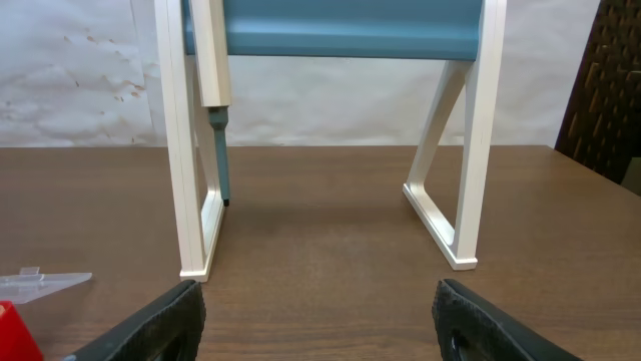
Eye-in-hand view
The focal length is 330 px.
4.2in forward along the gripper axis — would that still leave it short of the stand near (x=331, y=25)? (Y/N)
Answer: Y
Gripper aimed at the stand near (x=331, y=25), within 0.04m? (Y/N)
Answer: N
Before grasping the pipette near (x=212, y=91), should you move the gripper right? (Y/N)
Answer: N
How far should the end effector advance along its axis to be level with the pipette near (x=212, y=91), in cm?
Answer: 18.3cm along the approach axis.
